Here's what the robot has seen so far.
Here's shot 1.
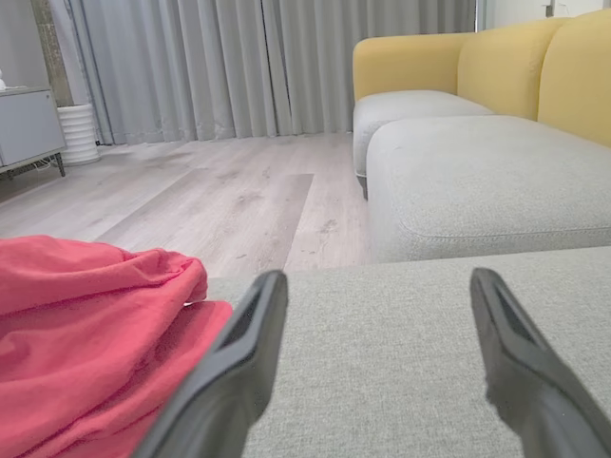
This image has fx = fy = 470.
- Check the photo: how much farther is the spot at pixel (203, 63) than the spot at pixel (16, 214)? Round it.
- 1.4 meters, approximately.
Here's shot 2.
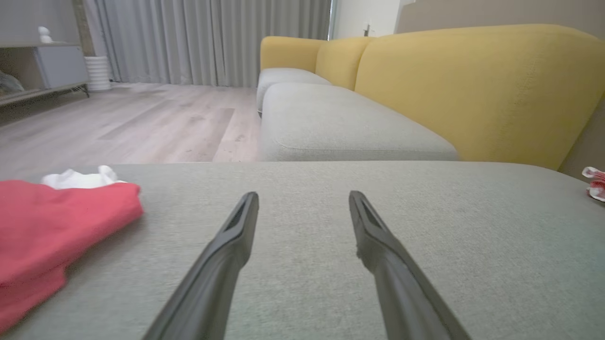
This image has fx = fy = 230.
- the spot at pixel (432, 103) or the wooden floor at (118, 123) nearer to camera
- The spot at pixel (432, 103) is nearer.
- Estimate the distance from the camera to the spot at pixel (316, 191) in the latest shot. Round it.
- That's 0.3 meters.
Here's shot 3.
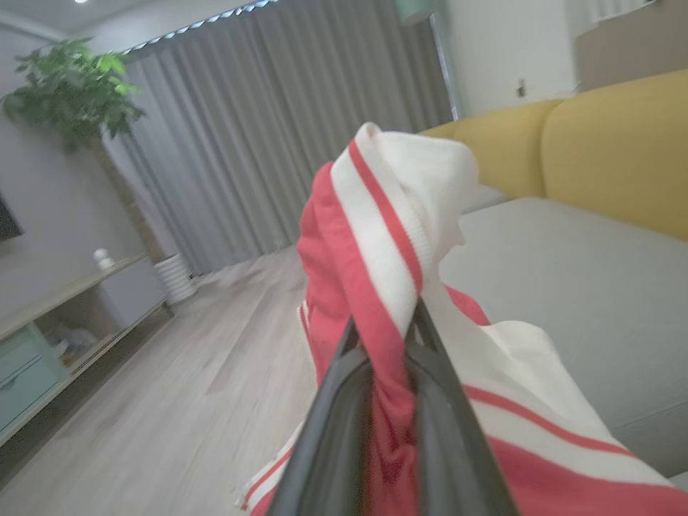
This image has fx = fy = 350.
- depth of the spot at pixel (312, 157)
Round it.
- It's about 3.4 meters away.
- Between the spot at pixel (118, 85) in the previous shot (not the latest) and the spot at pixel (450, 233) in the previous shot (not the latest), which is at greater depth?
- That's the spot at pixel (118, 85) in the previous shot (not the latest).
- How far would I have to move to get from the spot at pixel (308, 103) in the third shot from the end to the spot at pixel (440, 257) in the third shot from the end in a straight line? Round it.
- 3.2 meters or so.
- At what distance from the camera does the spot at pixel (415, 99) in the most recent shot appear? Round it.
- It's roughly 3.2 meters from the lens.
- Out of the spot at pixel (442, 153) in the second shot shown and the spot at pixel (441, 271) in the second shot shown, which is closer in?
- The nearer one is the spot at pixel (441, 271) in the second shot shown.
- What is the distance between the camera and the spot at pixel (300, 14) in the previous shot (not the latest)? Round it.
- That's 3.1 meters.
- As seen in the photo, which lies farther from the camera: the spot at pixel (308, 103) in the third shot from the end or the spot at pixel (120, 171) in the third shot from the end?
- The spot at pixel (308, 103) in the third shot from the end is further.
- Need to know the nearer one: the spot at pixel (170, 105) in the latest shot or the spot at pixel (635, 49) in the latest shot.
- The spot at pixel (635, 49) in the latest shot is nearer.
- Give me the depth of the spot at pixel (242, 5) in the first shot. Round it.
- Around 3.5 meters.
